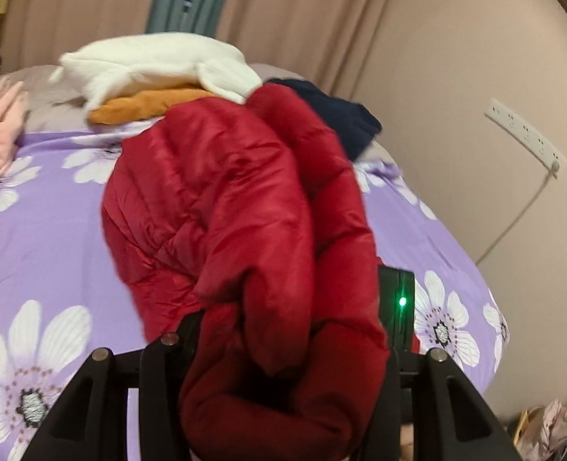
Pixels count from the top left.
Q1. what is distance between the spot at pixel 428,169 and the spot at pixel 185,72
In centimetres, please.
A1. My estimate is 106.7 centimetres.

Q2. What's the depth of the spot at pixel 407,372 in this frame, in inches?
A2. The camera is 2.7 inches from the spot at pixel 407,372.

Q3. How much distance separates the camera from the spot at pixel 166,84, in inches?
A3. Depth: 15.0 inches.

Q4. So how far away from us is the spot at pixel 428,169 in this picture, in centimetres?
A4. 99.3 centimetres.

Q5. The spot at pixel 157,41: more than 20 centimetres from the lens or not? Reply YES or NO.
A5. YES.

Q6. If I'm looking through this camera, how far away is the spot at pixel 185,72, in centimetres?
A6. It's roughly 38.6 centimetres from the lens.

